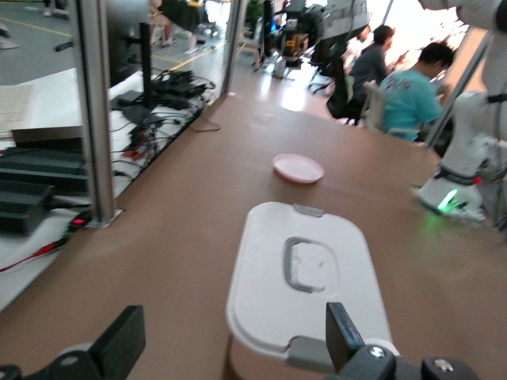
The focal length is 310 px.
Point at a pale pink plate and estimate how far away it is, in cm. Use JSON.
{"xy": [299, 169], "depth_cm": 106.7}
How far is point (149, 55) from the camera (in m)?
1.15
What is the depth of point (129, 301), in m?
0.56
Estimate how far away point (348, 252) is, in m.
0.56
